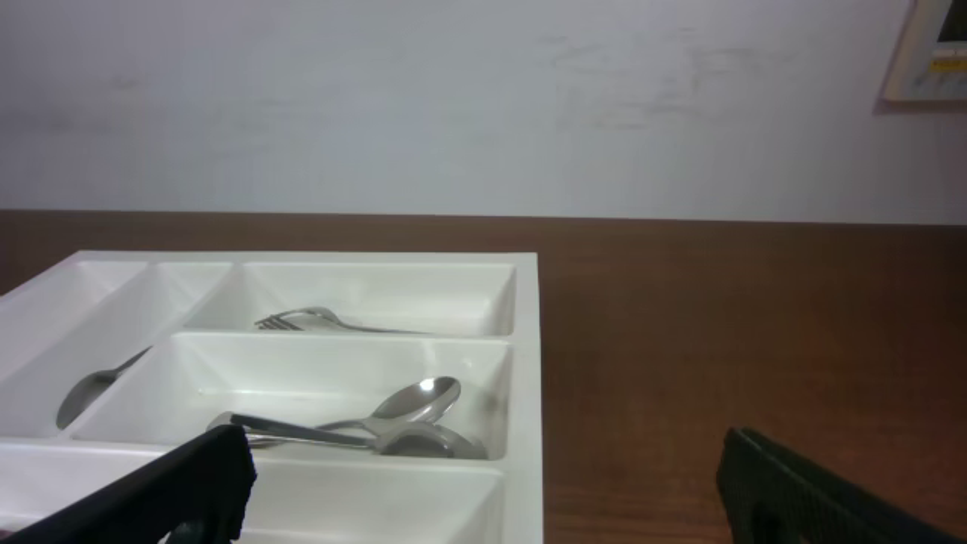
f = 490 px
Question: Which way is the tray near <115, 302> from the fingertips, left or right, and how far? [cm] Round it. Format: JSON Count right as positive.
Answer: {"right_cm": -30}

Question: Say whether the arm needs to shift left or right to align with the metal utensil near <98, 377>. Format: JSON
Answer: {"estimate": "left"}

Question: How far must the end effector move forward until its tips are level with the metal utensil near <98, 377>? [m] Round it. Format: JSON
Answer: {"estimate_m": 0.22}

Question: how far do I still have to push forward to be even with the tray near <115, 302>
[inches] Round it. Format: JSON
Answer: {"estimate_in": 11}

